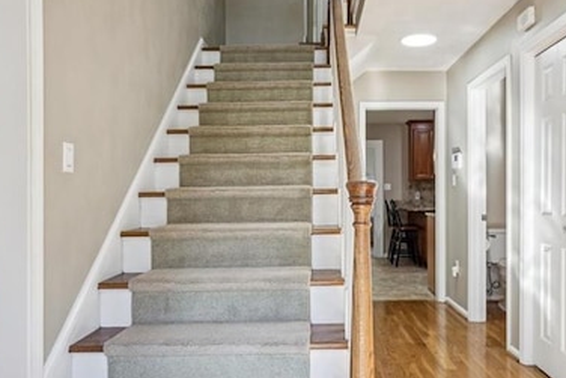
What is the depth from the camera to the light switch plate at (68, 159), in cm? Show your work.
Edges: (68, 142), (68, 173)
Actual size parallel to the image plane ≈ 11.9 cm
Size in the image = 173 - 142 = 31 px
Focal length ≈ 480 px
Distance = focal length × actual size / size in the image = 480 × 11.9 / 31 = 184.3 cm
